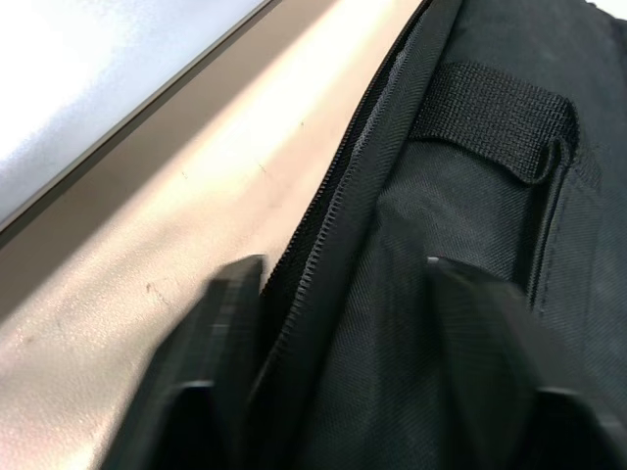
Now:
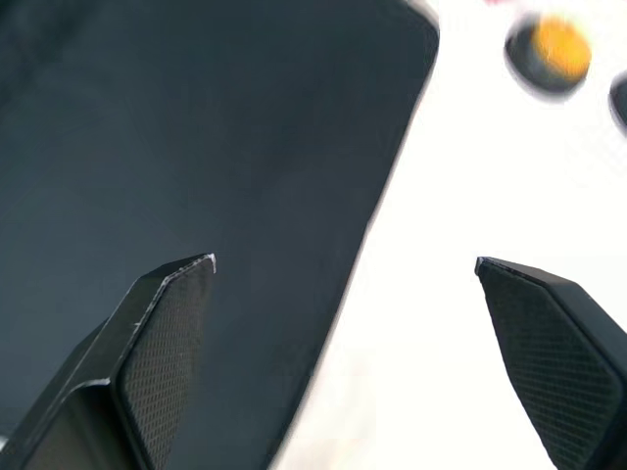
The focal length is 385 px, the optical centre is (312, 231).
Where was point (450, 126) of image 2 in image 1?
out of view
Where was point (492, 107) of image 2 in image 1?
out of view
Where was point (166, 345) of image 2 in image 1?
on the gripper
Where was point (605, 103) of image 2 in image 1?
out of view
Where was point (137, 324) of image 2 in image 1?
on the gripper
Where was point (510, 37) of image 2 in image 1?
out of view
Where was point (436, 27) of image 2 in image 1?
out of view
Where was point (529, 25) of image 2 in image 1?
out of view
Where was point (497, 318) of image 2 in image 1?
on the gripper
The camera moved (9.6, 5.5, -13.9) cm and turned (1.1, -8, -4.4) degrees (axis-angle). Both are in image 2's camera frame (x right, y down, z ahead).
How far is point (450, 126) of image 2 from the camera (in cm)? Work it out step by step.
Match in image 1: out of view, so can't triangulate
Estimated depth: about 32.3 cm
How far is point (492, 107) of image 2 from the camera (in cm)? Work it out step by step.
Match in image 1: out of view, so can't triangulate
Estimated depth: about 34.6 cm
